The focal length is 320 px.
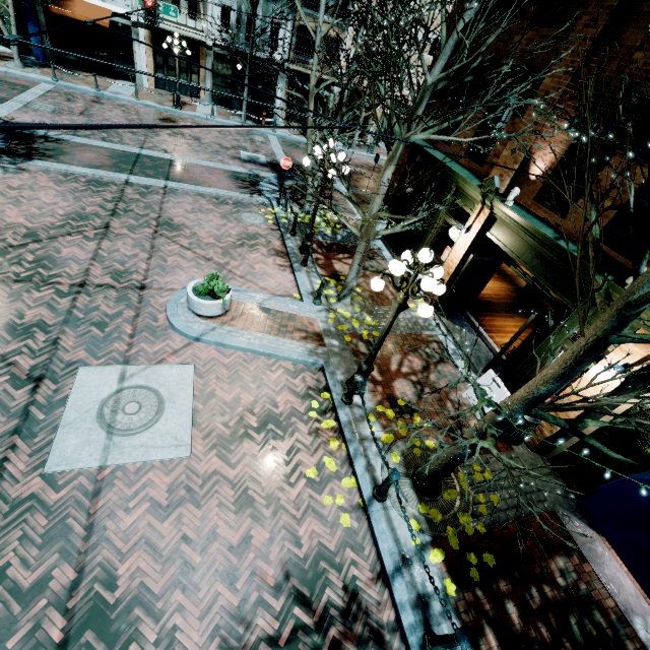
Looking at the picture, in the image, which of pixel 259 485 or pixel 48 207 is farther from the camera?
pixel 48 207

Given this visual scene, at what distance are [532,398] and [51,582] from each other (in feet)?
21.3

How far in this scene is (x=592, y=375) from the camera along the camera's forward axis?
586cm

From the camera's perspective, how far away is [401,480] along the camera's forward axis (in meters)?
6.17

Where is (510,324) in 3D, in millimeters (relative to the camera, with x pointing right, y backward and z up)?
(6581, -11539, 18)

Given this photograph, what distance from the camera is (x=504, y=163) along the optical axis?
8.22m

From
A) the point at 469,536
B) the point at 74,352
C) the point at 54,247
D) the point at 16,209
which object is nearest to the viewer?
the point at 469,536

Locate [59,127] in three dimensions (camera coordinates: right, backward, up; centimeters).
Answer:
(-154, -189, 115)

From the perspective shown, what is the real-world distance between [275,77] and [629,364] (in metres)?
27.8

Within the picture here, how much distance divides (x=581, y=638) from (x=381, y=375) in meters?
5.41

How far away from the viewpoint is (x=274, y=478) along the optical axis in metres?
5.74

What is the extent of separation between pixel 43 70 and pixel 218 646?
28569 millimetres

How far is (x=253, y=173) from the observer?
16.2m

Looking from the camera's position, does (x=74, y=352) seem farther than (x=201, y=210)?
No

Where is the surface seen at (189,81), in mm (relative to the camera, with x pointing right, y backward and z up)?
(-9576, -22953, 17179)

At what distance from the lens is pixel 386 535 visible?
5.39m

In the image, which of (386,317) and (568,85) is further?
(386,317)

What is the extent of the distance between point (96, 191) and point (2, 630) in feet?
38.4

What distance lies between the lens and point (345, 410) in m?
7.01

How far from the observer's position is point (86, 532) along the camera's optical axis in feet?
14.9

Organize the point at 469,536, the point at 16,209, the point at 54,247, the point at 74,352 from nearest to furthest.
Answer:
the point at 469,536 → the point at 74,352 → the point at 54,247 → the point at 16,209

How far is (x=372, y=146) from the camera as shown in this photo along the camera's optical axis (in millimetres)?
25141

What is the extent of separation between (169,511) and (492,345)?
30.9 feet
